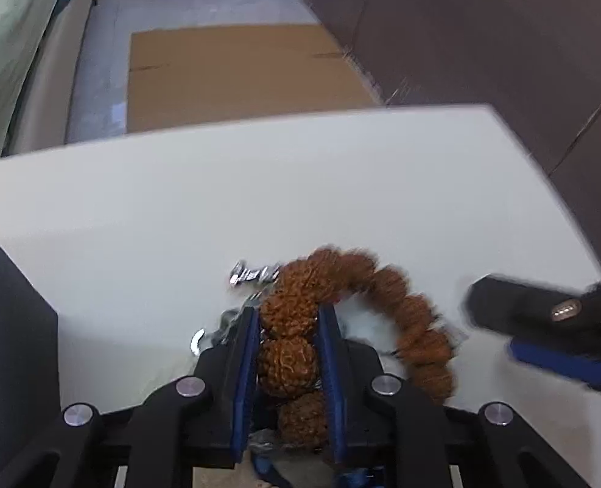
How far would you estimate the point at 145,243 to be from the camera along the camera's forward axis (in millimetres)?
165

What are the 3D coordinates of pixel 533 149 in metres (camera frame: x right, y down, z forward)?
(0.438, -0.167, 0.585)

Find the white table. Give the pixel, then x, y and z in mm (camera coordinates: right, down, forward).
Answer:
[166,203], at (-67, -20, 179)

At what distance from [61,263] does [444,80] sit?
84.7 cm

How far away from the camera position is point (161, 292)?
0.15 m

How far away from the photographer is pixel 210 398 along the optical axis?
7.5 centimetres

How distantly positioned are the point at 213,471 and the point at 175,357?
0.05 metres

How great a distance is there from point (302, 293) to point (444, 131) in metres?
0.18

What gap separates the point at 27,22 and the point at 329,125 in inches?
19.92

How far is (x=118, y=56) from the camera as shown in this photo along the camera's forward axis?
3.088 feet

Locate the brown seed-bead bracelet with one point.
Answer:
[388,307]

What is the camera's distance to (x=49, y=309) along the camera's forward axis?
0.13 m

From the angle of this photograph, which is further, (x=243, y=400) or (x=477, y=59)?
(x=477, y=59)

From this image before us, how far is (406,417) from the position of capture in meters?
0.07

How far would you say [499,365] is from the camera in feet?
0.54

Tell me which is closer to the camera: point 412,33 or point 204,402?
point 204,402

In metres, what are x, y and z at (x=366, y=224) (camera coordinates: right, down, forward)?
(0.035, -0.010, 0.195)

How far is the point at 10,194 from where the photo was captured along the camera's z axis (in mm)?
161

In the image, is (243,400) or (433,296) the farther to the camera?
(433,296)
